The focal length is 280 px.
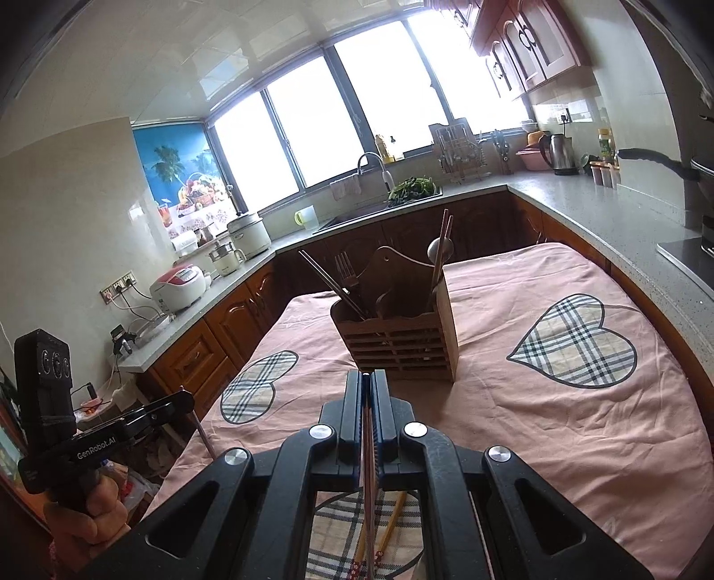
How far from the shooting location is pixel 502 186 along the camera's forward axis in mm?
1135

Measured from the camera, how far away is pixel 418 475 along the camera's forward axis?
6.3cm

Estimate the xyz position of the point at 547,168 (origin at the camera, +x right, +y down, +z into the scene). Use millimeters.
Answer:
(1085, -808, 1198)

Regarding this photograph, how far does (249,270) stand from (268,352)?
96.9 cm

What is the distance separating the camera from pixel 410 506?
21.8 cm

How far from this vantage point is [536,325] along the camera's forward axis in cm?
37.1

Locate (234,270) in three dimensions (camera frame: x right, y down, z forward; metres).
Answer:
(-0.815, -0.228, 1.597)

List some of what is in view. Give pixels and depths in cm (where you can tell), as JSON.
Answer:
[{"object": "wooden utensil holder", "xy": [404, 344], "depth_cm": 34.7}, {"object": "metal chopstick", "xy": [369, 491]}]

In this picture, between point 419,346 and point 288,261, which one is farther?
point 288,261

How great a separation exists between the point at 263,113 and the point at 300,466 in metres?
2.621

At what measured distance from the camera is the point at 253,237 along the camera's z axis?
172.1 centimetres

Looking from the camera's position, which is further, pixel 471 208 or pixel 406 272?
pixel 471 208

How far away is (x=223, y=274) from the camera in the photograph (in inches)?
62.15

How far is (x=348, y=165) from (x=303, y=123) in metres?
0.552

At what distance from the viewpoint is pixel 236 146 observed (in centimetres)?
205.7

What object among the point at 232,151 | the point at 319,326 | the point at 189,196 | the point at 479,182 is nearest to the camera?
the point at 319,326

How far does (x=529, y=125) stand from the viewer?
1.323 m

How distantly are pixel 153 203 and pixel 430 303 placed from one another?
1941 millimetres
